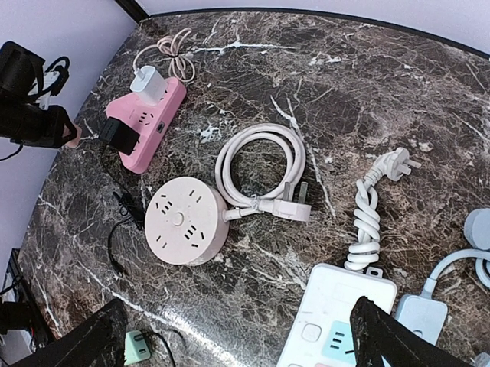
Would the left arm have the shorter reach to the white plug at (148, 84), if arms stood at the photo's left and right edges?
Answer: yes
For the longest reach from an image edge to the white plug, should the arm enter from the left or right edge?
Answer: right
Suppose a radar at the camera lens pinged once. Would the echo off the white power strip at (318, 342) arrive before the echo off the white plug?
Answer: yes
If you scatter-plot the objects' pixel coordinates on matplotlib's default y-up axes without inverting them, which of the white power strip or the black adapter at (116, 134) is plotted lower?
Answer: the black adapter
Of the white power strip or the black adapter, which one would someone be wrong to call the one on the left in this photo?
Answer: the white power strip
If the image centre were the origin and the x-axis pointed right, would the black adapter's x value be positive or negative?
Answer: negative
